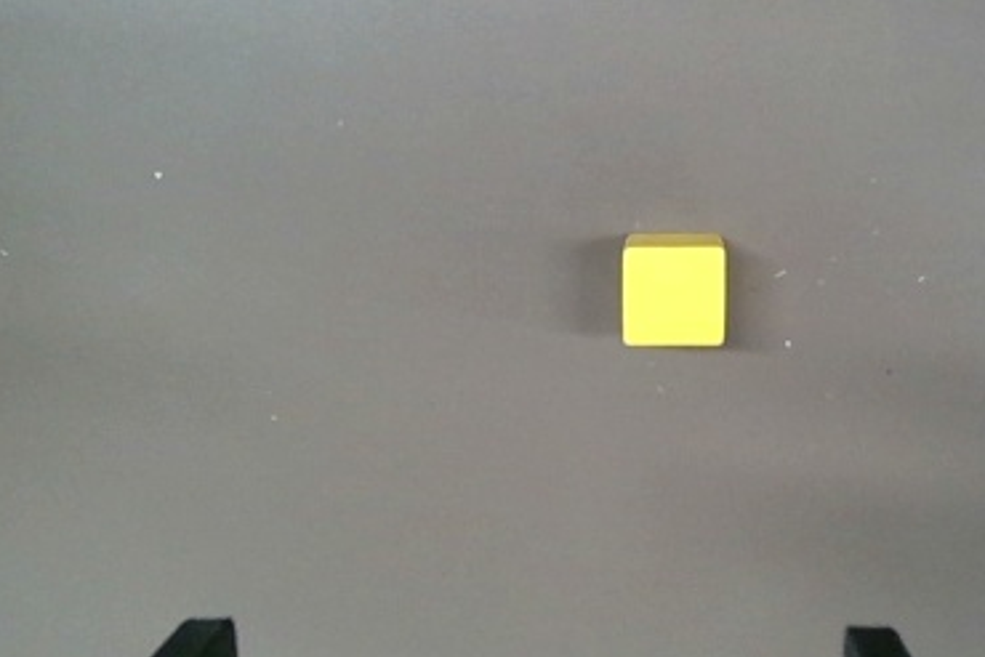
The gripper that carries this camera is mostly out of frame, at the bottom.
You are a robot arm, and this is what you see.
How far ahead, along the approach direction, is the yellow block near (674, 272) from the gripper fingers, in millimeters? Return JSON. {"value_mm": 347}
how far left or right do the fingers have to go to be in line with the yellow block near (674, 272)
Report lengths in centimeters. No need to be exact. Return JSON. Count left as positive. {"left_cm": -4}
